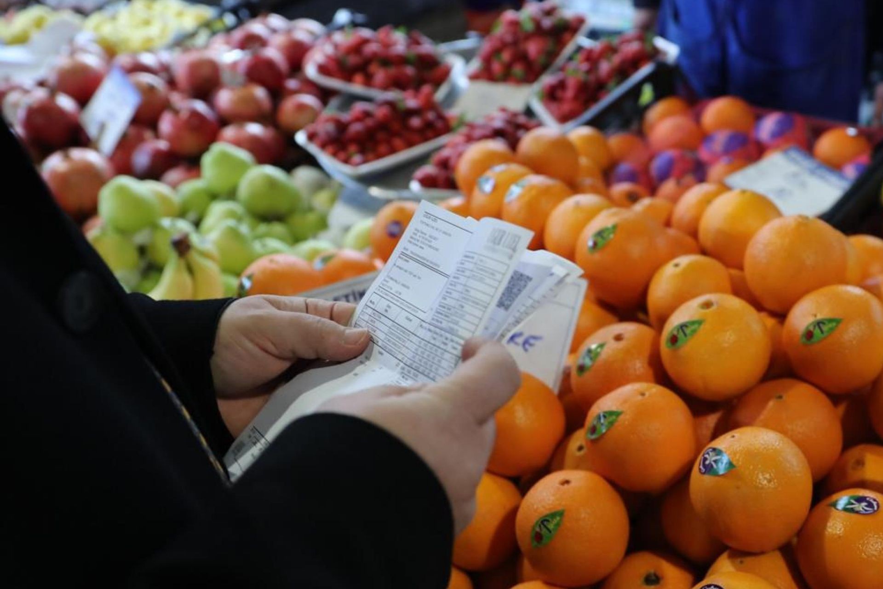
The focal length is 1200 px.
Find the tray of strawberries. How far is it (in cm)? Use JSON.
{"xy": [381, 63], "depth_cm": 170.4}
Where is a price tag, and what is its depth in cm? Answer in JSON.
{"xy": [793, 182], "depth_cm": 120.8}
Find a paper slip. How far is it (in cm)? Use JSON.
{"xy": [412, 315], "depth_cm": 77.5}
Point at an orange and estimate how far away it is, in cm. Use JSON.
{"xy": [751, 488], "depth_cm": 81.2}
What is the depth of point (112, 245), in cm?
129.0
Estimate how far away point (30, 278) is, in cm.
68.2
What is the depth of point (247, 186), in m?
1.426
